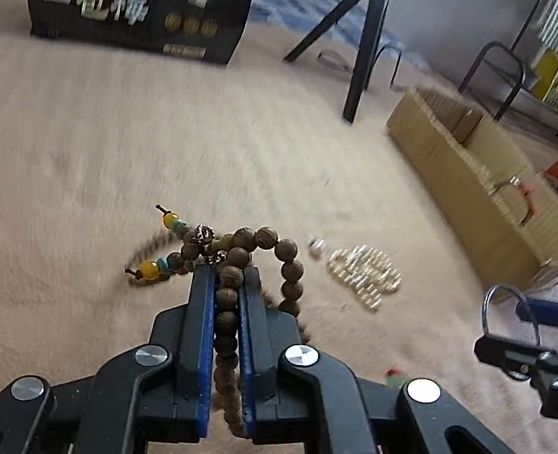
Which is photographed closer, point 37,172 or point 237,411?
point 237,411

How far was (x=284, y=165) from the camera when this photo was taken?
33.2 cm

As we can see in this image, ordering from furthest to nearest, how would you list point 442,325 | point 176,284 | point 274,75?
point 274,75
point 442,325
point 176,284

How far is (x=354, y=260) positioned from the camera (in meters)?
0.287

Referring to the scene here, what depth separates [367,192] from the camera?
1.164 feet

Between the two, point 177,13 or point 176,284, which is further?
point 177,13

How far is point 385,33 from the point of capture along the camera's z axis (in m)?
0.888

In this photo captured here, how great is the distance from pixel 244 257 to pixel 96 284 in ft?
0.374

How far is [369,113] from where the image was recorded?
479 millimetres

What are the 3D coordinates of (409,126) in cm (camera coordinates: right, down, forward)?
(14.7, -10.7, 41.4)

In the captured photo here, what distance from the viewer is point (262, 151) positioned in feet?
1.095

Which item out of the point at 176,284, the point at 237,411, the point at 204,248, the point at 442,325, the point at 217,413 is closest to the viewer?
the point at 237,411

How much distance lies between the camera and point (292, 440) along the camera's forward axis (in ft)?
0.229

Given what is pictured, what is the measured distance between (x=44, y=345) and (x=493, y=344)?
24.0cm

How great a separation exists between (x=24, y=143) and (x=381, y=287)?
0.905 feet

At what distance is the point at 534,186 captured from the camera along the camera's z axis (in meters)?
0.427

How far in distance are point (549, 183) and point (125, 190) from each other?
6.294ft

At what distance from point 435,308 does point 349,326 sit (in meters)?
0.088

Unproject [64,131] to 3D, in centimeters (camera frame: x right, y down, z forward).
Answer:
(-15.7, -6.9, 25.6)

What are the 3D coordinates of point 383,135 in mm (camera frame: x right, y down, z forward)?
(126, -105, 452)

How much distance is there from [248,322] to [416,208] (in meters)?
0.314

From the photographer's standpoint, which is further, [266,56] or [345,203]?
[266,56]

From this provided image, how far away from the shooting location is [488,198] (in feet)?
1.046
